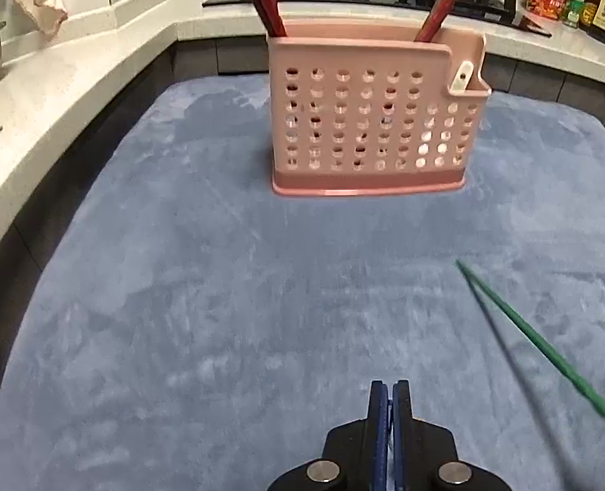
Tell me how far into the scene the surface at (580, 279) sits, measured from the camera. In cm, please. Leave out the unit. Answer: 29
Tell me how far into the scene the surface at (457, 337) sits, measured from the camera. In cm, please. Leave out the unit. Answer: 26
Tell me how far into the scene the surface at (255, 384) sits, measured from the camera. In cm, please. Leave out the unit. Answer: 25
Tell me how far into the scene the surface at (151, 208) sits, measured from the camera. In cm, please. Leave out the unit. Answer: 37
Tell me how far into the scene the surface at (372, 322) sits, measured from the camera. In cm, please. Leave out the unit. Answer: 27
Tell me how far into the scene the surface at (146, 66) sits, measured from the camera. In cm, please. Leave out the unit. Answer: 60
